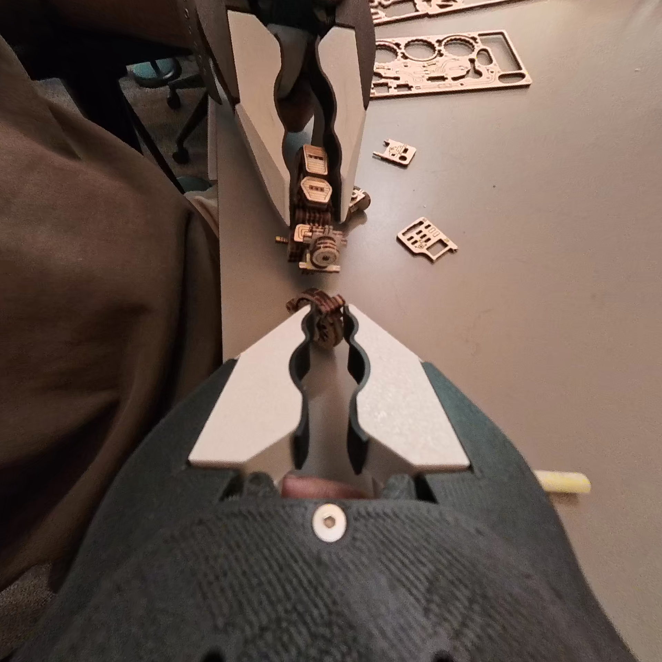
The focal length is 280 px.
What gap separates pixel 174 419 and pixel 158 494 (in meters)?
0.020

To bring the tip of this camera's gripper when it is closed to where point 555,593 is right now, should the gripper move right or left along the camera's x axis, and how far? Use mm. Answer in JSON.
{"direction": "right", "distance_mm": 37}

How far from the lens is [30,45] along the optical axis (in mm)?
265

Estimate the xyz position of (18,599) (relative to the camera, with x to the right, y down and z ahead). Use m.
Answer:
(-0.765, 0.659, 0.681)

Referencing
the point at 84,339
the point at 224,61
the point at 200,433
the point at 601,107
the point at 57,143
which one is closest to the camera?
the point at 200,433

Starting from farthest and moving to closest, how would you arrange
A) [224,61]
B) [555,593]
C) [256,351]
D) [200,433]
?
[224,61] > [256,351] > [200,433] > [555,593]

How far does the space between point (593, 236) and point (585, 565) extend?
0.706 feet

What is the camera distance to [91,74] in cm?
30.3

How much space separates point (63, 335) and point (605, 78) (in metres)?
0.510

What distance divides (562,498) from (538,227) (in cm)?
18.6

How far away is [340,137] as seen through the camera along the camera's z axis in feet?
0.534

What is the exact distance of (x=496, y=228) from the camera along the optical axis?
215mm

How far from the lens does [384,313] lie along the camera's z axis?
191 millimetres

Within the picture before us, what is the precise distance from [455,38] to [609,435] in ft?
1.310

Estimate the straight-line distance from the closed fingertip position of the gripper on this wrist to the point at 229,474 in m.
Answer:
0.105

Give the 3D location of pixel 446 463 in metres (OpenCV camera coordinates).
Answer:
(0.026, 0.030, 0.064)

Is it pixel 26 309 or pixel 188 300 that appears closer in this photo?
pixel 26 309

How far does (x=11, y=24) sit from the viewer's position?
9.75 inches

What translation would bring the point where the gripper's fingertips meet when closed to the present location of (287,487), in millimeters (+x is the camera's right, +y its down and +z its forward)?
(-24, 101, 0)

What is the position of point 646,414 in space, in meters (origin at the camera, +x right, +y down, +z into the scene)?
(0.188, 0.050, 0.166)

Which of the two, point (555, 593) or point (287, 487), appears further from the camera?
point (287, 487)

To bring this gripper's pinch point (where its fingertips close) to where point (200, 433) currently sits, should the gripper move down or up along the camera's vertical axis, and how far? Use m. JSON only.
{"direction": "down", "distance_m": 0.040}

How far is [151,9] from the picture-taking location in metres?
0.238

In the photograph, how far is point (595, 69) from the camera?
0.282 meters

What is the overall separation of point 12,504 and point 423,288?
0.897 feet

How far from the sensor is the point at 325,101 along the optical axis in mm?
167

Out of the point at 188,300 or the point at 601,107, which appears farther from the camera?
the point at 601,107
